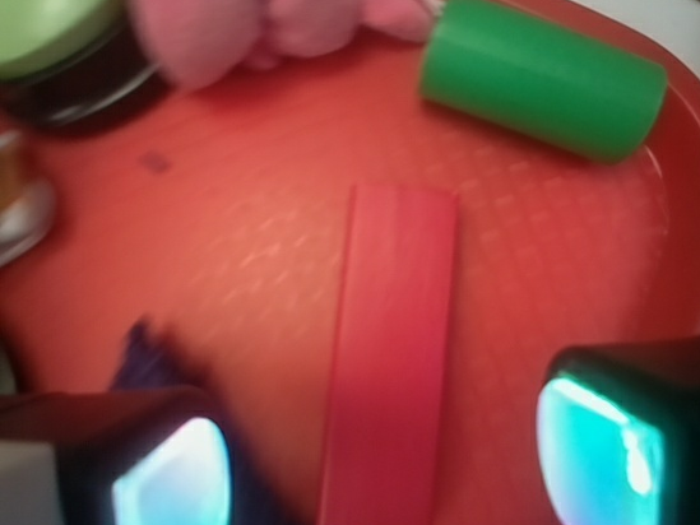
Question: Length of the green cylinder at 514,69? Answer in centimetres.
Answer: 6.2

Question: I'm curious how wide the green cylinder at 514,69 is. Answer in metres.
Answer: 0.029

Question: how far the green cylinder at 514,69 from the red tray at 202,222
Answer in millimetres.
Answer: 99

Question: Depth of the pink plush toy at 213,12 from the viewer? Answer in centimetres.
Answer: 9.9

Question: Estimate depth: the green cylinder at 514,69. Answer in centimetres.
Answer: 10.8

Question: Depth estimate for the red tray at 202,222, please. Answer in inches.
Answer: 5.0

